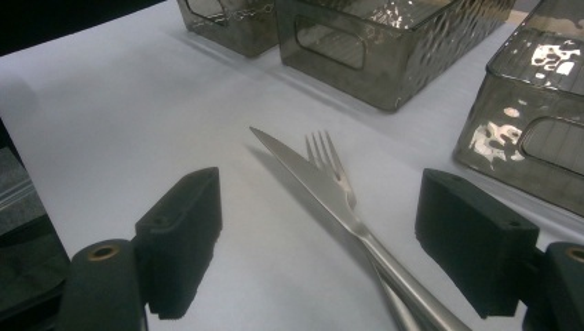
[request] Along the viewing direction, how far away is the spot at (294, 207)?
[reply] 8.4 inches
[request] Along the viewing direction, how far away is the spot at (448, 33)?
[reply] 10.2 inches
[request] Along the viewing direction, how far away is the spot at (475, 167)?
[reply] 8.4 inches
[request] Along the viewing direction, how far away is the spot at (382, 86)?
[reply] 10.0 inches
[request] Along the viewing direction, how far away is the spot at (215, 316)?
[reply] 6.6 inches
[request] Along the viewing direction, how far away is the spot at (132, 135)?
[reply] 11.0 inches
